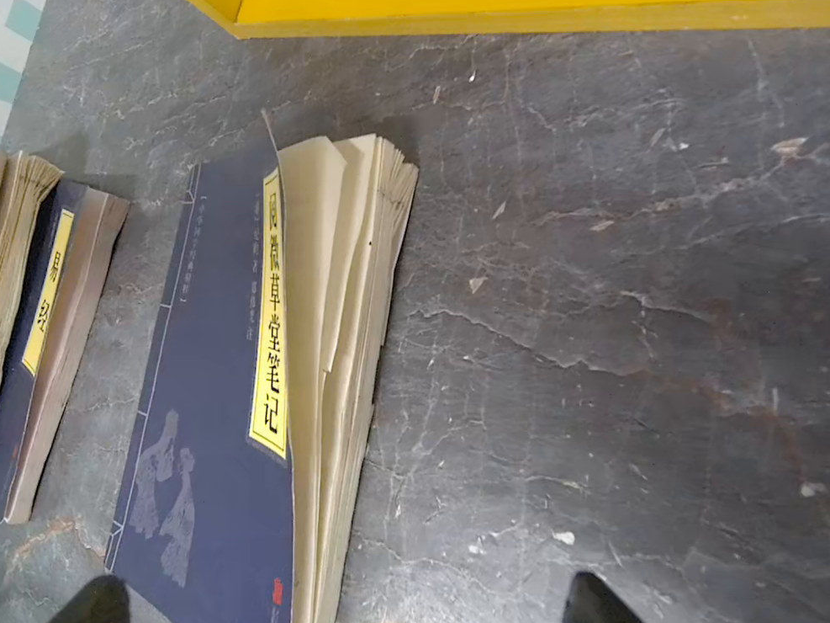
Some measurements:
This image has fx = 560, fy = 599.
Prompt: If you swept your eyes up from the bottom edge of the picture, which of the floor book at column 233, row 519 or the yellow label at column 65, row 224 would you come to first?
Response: The floor book

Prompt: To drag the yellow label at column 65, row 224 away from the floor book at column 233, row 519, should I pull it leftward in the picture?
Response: Yes

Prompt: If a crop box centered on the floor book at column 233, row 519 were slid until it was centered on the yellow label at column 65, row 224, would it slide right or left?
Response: Left

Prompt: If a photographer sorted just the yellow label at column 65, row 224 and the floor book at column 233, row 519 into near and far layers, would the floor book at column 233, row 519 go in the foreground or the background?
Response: The foreground

